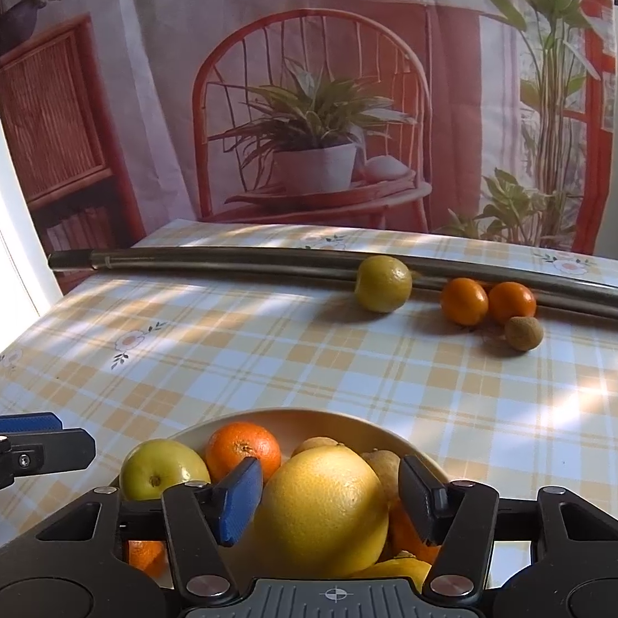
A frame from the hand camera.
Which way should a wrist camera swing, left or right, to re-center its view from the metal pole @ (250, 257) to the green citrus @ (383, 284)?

Right.

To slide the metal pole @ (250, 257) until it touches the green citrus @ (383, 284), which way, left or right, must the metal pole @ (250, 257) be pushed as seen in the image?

Right.

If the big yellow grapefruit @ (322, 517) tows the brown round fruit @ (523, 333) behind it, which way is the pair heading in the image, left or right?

Left.

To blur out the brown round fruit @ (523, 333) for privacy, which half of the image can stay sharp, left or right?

Left.

